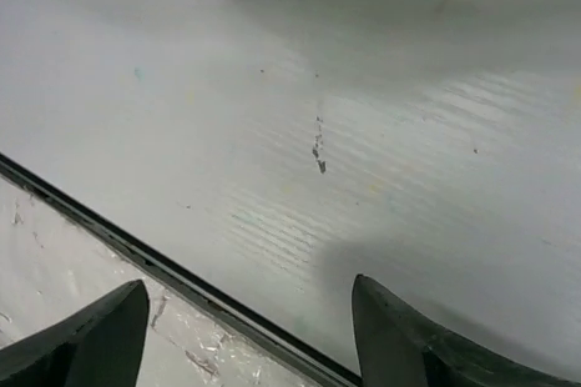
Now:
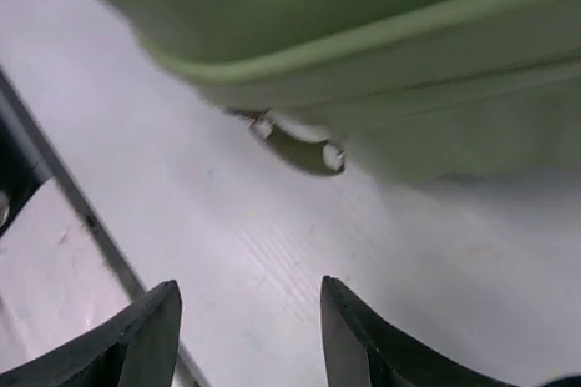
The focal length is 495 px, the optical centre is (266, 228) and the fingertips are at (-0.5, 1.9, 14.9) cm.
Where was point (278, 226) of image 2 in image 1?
[228, 91]
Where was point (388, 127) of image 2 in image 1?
out of view
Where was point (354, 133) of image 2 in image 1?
out of view
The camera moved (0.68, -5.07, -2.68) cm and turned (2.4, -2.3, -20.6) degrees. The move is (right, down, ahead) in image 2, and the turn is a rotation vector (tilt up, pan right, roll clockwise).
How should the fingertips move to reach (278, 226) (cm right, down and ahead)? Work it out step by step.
In image 1: (228, 91)
Lens distortion: small
Corrected for the turn = (228, 91) rotated by (-2.4, 2.3, 20.6) degrees = (294, 112)
Shift in y = 112 - 226 = -114 px
Pixels from centre = 112 - 228 = -116 px
Depth = (focal length * move down - pixels from centre * move ahead) / shift = (495 * (-5.07) - (-116) * (-2.68)) / (-114) = (-2509.65 - 310.88) / (-114) = -2820.53 / (-114) = 24.7 cm
Right of the camera = (x - centre x) * depth / focal length = (278 - 266) * 24.7 / 495 = 0.6 cm
Down from the camera = (y - centre y) * depth / focal length = (226 - 228) * 24.7 / 495 = -0.1 cm
From the fingertips = (right, down, depth) - fingertips = (0.6, -0.1, 24.7) - (-0.5, 1.9, 14.9) = (1.1, -2.0, 9.8) cm
Between the fingers? no
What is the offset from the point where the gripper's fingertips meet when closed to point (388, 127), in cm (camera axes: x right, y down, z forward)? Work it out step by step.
In image 1: out of view, so can't triangulate
Depth: about 13.0 cm
Right of the camera = (x - centre x) * depth / focal length = (388 - 266) * 13.0 / 495 = 3.2 cm
Down from the camera = (y - centre y) * depth / focal length = (127 - 228) * 13.0 / 495 = -2.7 cm
From the fingertips = (right, down, depth) - fingertips = (3.2, -2.7, 13.0) - (-0.5, 1.9, 14.9) = (3.7, -4.6, -1.9) cm
Between the fingers? no
